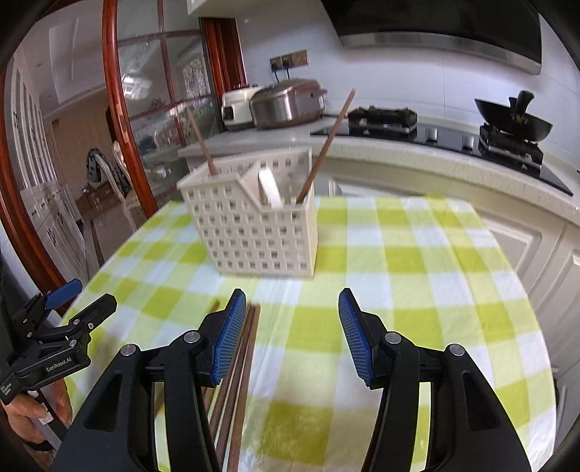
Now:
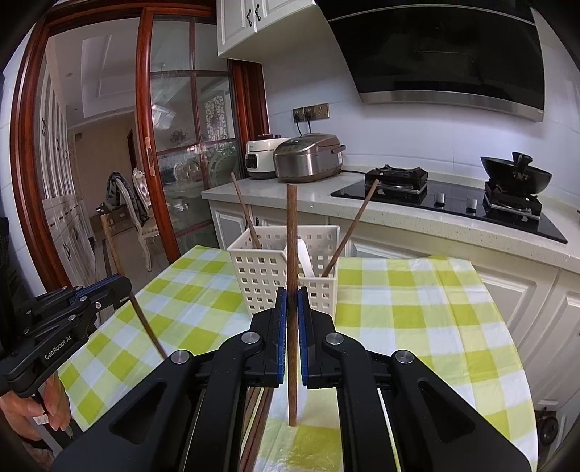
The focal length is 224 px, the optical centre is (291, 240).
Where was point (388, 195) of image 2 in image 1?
[374, 134]
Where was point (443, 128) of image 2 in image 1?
[431, 72]
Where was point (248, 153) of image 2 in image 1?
[224, 105]
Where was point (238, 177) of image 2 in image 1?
[217, 132]
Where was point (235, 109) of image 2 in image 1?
[209, 66]
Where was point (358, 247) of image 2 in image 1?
[343, 188]
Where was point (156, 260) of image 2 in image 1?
hidden
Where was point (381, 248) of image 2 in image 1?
[368, 189]
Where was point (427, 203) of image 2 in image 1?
[418, 140]
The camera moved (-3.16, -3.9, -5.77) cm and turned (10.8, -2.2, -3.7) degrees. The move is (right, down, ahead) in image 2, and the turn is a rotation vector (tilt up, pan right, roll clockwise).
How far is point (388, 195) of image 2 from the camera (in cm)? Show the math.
Same point in image 1: (374, 134)
Lens distortion: too large to triangulate
Depth by eye ≈ 64.8 cm
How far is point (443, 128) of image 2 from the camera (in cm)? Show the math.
Same point in image 1: (431, 72)
Lens distortion: too large to triangulate
Depth by eye ≈ 75.4 cm
